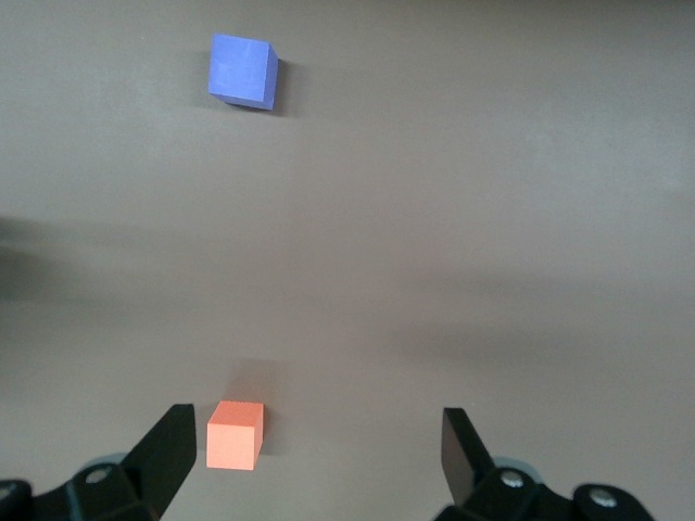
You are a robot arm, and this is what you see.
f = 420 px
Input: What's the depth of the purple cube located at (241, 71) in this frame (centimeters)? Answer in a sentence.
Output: In this image, the depth of the purple cube located at (241, 71) is roughly 44.1 centimeters.
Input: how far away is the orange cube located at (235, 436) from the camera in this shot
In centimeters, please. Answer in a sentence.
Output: The camera's distance to the orange cube located at (235, 436) comes out to 53.4 centimeters.
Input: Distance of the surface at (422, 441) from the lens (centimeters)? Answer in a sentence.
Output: Seen from the camera, the surface at (422, 441) lies at a depth of 60.5 centimeters.
